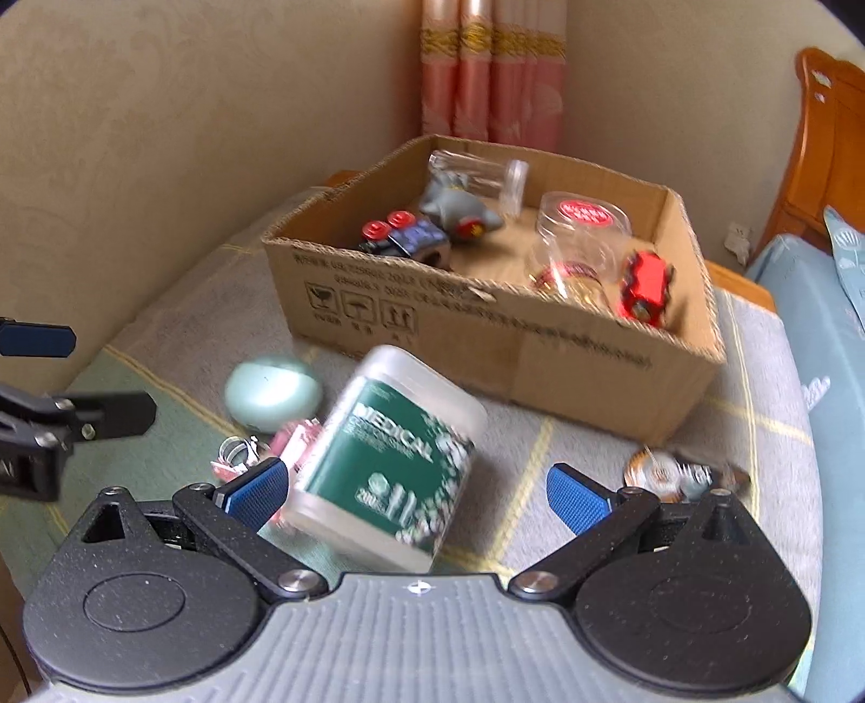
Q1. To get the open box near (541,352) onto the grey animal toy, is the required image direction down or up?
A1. up

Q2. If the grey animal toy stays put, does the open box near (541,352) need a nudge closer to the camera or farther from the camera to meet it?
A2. farther

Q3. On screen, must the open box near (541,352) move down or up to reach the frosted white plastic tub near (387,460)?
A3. down

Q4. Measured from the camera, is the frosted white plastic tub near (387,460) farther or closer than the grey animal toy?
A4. closer

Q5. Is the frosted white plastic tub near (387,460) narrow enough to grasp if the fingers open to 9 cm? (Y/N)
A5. Y

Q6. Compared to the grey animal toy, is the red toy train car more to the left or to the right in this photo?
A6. right

